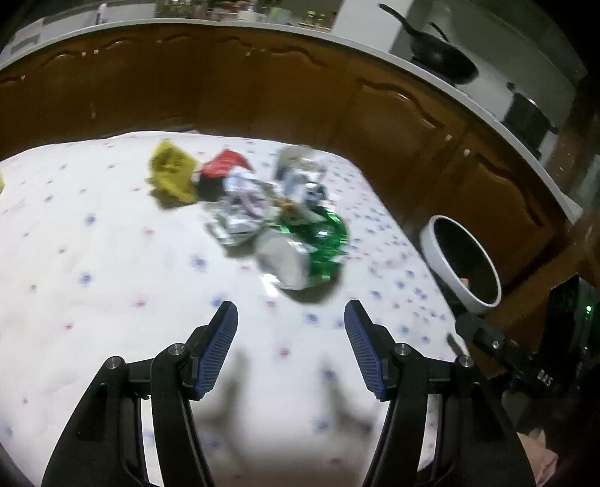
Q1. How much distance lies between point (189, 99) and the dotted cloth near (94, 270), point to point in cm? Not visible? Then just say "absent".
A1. 139.5 centimeters.

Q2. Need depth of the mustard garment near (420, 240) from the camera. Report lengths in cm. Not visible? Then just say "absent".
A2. absent

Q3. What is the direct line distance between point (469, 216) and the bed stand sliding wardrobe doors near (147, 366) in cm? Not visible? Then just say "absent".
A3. absent

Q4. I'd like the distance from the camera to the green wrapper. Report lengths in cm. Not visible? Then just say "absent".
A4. 21.7 centimeters.

